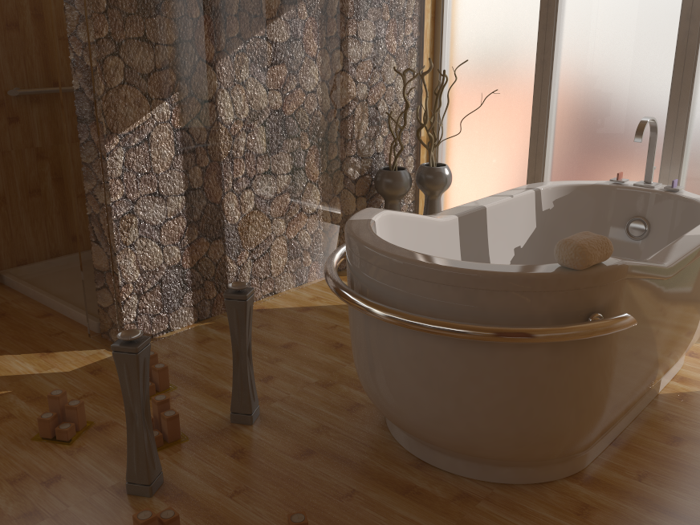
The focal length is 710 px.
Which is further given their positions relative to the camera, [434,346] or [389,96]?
[389,96]

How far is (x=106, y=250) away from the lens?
9.05ft

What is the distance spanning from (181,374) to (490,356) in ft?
4.48

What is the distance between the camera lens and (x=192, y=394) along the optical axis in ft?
8.41

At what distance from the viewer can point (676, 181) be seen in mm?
3018

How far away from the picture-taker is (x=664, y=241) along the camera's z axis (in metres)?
3.01

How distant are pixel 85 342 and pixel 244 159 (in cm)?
102

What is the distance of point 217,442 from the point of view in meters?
2.27

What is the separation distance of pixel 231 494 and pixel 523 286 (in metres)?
1.01

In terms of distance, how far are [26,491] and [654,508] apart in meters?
1.75

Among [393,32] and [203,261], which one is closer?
[203,261]

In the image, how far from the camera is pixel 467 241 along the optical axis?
2710 mm

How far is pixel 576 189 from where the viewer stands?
3.16m

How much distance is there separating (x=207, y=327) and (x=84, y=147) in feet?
3.03

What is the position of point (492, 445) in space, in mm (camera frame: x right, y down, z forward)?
(383, 493, 1919)

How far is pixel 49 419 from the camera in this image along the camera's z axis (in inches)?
89.3

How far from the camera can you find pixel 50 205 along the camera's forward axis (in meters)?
3.83

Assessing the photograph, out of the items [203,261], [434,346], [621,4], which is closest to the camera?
[434,346]

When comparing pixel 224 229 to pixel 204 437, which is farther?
pixel 224 229

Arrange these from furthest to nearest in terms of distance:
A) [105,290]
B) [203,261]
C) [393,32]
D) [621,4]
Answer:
[393,32] → [621,4] → [203,261] → [105,290]

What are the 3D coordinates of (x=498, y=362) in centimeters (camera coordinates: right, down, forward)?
(37, 25, 180)

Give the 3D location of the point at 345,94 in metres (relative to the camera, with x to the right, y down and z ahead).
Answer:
(-0.02, -0.84, 3.54)

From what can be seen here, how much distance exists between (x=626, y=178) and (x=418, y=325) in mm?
2199
